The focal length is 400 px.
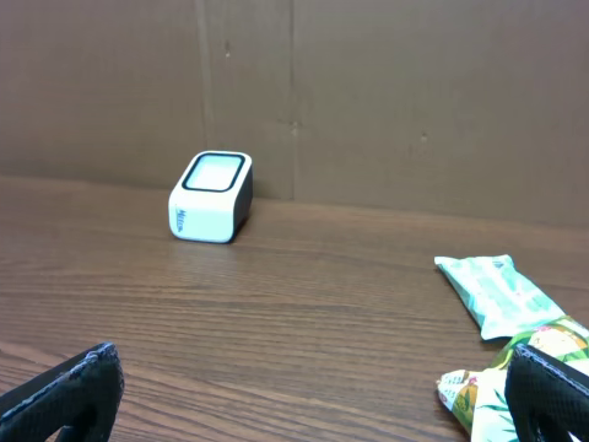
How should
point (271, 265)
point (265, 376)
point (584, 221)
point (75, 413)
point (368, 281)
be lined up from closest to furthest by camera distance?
point (75, 413), point (265, 376), point (368, 281), point (271, 265), point (584, 221)

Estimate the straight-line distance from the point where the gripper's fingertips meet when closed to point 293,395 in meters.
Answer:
0.234

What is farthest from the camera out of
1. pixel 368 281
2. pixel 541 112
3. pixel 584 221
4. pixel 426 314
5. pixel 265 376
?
pixel 584 221

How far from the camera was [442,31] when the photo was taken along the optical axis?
0.502 m

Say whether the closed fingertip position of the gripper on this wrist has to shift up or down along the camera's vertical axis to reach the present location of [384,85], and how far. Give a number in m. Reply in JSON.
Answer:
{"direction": "up", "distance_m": 0.223}

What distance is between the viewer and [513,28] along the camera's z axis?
480mm

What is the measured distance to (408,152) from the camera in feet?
1.888

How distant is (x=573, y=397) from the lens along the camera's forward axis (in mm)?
69

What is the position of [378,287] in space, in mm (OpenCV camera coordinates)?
(92, 73, 430)

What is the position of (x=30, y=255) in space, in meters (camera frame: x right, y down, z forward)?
(-0.326, 0.043, 0.504)

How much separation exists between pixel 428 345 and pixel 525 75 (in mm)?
377

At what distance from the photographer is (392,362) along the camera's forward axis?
334mm

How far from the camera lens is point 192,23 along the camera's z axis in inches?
23.04

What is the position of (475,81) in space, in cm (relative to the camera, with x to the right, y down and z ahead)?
(24.0, -18.5, 51.5)

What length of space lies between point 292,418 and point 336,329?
0.335 feet

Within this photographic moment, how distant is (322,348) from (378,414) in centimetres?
7.8

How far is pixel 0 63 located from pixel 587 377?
89.7cm

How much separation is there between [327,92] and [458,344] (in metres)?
0.384

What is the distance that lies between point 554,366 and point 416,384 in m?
0.261

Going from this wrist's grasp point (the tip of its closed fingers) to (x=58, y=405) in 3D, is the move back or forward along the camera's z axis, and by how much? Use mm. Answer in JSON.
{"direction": "back", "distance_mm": 20}

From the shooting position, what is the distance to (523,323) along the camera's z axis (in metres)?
0.342

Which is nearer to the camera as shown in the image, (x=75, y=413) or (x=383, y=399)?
(x=75, y=413)

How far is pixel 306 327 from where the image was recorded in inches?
14.85

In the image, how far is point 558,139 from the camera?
51.4 centimetres

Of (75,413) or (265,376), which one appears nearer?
(75,413)

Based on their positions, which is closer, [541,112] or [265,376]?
[265,376]

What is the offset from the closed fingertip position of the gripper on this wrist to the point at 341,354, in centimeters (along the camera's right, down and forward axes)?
(3.7, 8.1, 25.0)
